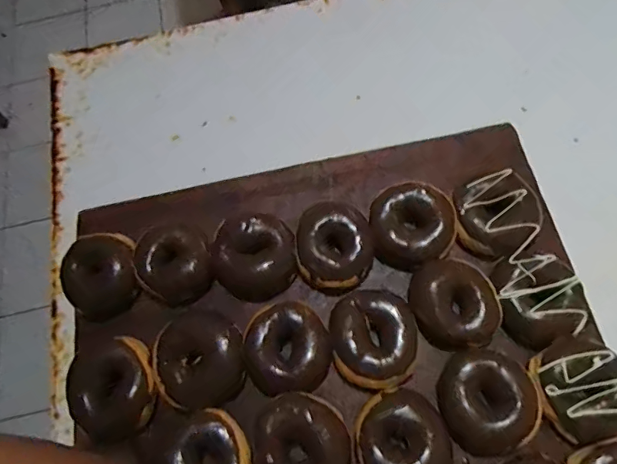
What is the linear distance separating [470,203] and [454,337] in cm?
14.9

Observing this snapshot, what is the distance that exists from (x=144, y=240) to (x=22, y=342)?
3.924 ft

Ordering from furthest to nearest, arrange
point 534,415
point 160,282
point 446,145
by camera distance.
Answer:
1. point 446,145
2. point 160,282
3. point 534,415

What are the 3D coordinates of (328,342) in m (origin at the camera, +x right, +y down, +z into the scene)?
(0.021, 0.115, 0.472)

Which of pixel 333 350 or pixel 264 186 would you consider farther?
pixel 264 186

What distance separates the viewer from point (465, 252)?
501 mm

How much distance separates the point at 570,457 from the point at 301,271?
0.319m

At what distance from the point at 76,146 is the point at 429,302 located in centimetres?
50.0

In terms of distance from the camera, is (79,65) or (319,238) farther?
(79,65)

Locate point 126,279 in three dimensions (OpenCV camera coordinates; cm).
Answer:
(-21.1, 5.6, 52.4)

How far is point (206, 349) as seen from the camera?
19.09 inches

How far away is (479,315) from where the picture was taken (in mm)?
467

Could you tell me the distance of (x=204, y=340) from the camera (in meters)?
0.488

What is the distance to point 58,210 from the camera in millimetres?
578

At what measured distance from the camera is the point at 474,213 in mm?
503

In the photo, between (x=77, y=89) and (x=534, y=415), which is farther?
(x=77, y=89)

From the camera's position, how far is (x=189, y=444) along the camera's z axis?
467 millimetres

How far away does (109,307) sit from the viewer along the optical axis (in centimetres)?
51.9

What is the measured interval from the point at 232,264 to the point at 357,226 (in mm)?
149

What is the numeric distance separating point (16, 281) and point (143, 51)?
1347mm

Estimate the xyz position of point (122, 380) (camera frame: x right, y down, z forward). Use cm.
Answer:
(-19.5, 15.6, 47.5)

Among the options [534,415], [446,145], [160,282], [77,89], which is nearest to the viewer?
[534,415]

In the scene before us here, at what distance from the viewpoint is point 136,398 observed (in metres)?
0.474
